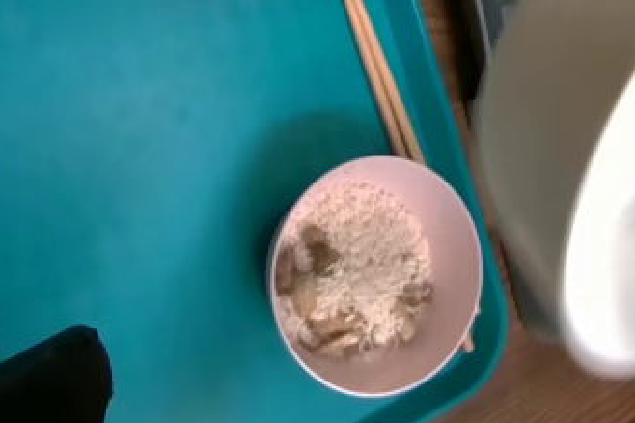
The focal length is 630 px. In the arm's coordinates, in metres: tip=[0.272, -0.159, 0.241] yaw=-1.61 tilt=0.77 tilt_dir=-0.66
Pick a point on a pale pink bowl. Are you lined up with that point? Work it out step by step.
Pale pink bowl: at (386, 377)
Where the gripper would land if it went straight down: (160, 271)
Error right in the picture ≈ 0.109 m
Error up in the picture ≈ -0.055 m
Picture right, in the arm's axes = (cos(yaw), sin(yaw)) = (cos(-1.61), sin(-1.61)) = (-0.039, -0.999)
Picture up, in the arm's axes = (-sin(yaw), cos(yaw)) = (0.999, -0.039)
Move = error right * picture right + error up * picture up = 0.109 * (-0.039, -0.999) + (-0.055) * (0.999, -0.039) = (-0.059, -0.107) m
New position = tip + move = (0.272, -0.159) + (-0.059, -0.107) = (0.213, -0.266) m
Length of the move = sqrt((-0.059)^2 + (-0.107)^2) = 0.122 m
Lined up (within 0.02 m)? 0.122 >= 0.02, so no
